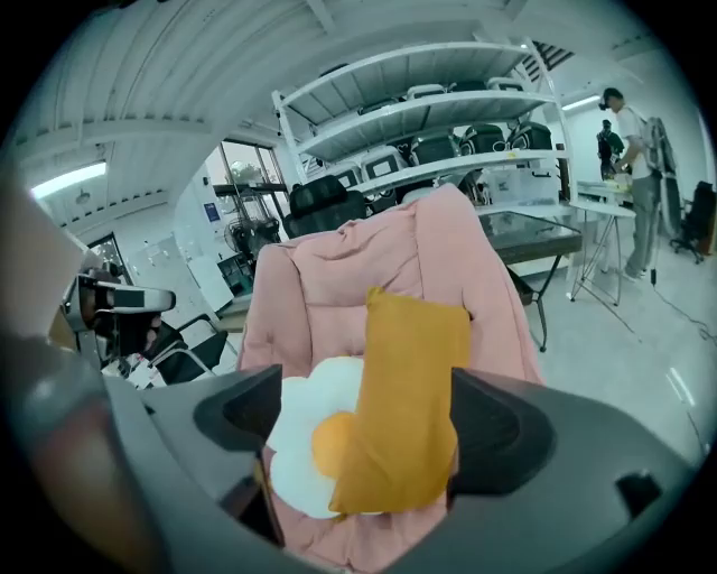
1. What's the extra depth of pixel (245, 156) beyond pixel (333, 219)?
3.285 m.
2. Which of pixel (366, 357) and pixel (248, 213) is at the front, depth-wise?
Pixel (366, 357).
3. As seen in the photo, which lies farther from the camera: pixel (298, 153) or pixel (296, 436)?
Pixel (298, 153).
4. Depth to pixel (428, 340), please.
0.227 m.
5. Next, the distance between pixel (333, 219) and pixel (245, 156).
6.559 m.
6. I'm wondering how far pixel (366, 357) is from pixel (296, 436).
0.186 m.
